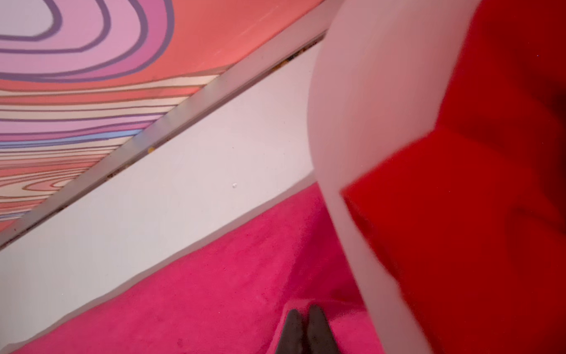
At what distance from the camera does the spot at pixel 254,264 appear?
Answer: 8.3 inches
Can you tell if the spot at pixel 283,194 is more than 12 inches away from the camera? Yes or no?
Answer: No
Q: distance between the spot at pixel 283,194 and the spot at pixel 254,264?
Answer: 2.1 inches
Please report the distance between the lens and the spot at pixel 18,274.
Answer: 17.6 inches
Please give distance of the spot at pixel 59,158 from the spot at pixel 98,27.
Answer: 8.0 inches
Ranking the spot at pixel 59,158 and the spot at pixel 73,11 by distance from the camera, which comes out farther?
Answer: The spot at pixel 59,158
